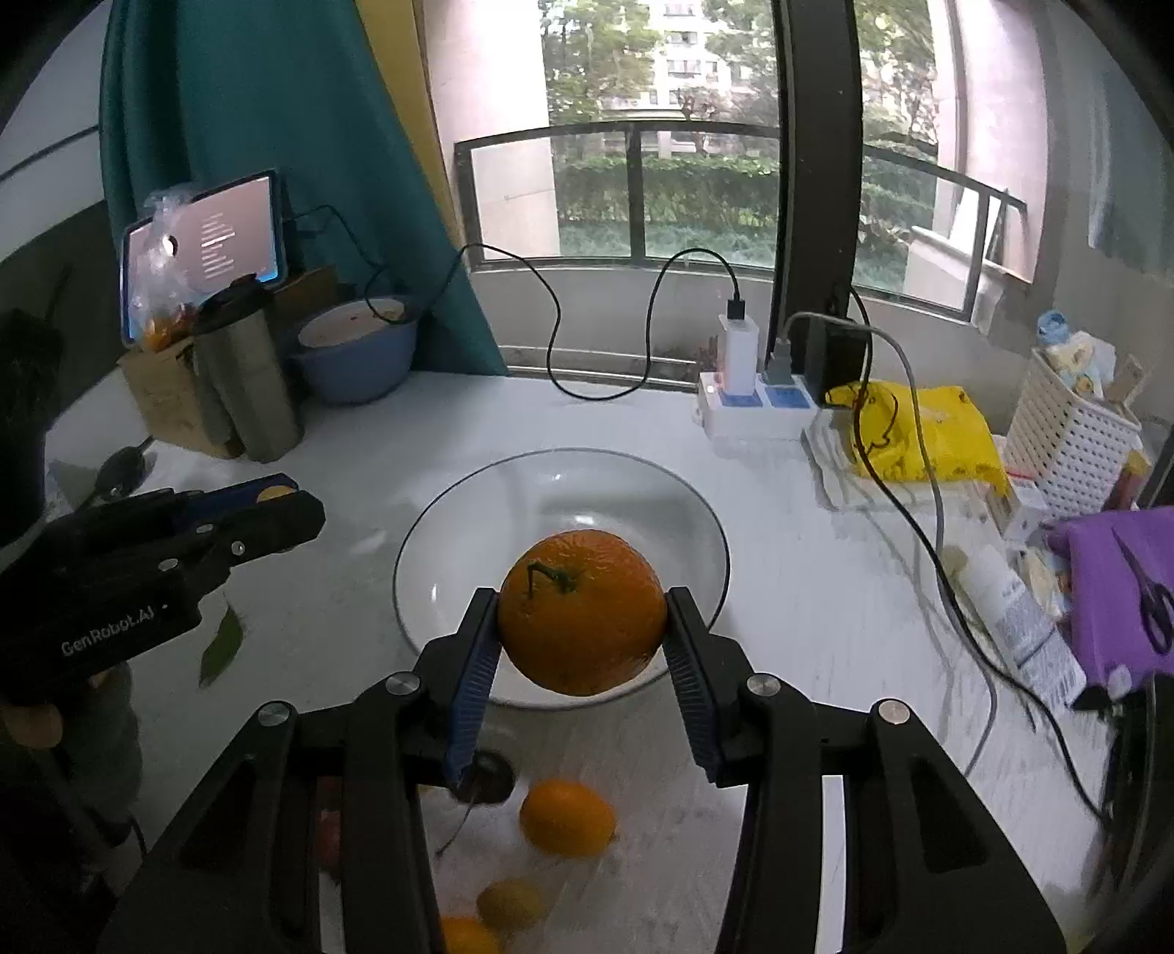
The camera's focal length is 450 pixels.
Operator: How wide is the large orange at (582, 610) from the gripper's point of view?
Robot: 4.1 cm
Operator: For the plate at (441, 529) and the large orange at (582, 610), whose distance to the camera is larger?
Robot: The plate
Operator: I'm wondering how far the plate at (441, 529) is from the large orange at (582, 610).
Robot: 18.6 cm
